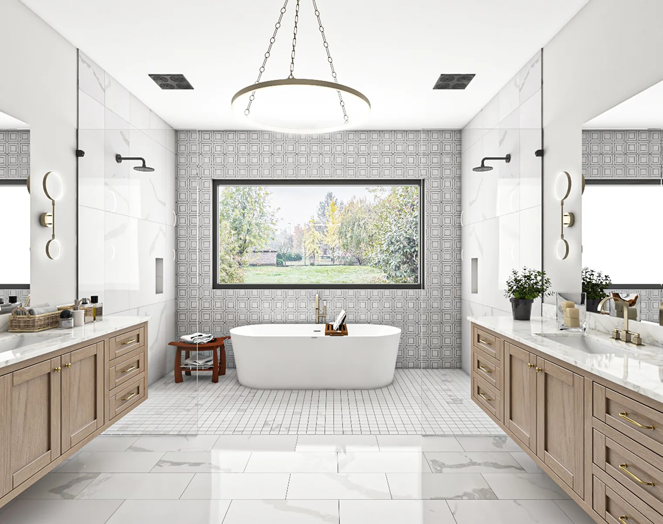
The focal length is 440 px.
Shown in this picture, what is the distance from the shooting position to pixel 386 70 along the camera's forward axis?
371cm

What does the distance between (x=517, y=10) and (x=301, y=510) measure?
324cm

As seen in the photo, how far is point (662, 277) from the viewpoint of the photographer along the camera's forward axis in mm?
2188

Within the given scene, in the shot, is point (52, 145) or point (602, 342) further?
point (52, 145)

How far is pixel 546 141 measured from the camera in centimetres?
330

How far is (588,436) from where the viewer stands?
1.81m

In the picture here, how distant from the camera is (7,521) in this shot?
2.19 metres

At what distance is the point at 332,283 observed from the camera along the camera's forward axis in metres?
5.33

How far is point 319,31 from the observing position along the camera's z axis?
123 inches

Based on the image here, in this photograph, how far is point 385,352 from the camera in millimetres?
4410

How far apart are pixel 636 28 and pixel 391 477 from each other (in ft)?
9.30

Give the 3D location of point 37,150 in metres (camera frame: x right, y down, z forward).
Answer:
(-1.91, -0.72, 2.87)

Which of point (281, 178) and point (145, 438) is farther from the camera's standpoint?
point (281, 178)

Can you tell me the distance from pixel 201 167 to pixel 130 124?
1.13 metres

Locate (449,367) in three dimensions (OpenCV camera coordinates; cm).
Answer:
(140, 124, 523)

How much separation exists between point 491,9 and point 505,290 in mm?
2203

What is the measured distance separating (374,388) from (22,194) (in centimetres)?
335

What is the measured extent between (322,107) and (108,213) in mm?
2002

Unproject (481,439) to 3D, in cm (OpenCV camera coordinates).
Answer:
(109, 129, 322)

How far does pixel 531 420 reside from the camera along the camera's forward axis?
93.4 inches

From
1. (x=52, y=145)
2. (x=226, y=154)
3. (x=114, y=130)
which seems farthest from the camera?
(x=226, y=154)

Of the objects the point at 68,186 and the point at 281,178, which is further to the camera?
the point at 281,178

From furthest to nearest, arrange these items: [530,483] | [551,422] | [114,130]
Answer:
1. [114,130]
2. [530,483]
3. [551,422]
